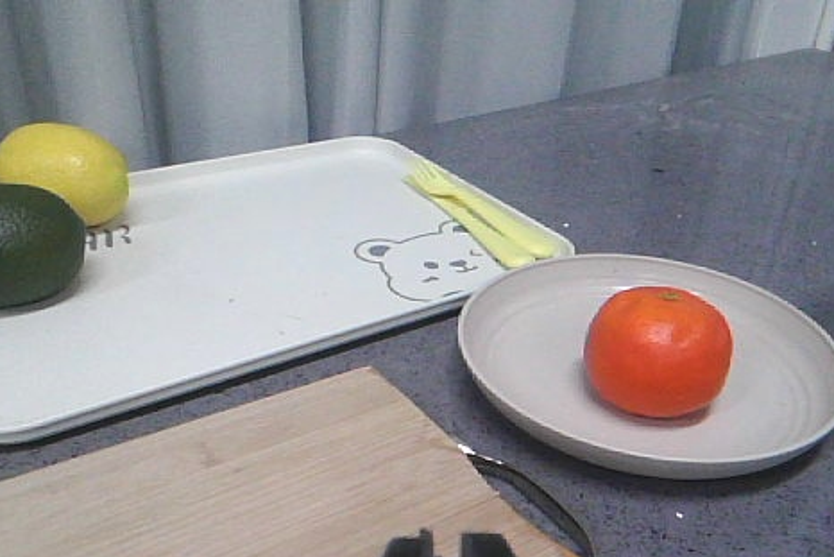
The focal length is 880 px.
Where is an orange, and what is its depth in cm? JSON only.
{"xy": [661, 344], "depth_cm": 40.9}
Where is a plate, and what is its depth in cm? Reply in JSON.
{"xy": [788, 393], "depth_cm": 46.4}
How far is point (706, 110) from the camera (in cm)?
89.5
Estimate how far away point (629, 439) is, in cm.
42.5
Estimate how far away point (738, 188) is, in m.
0.716
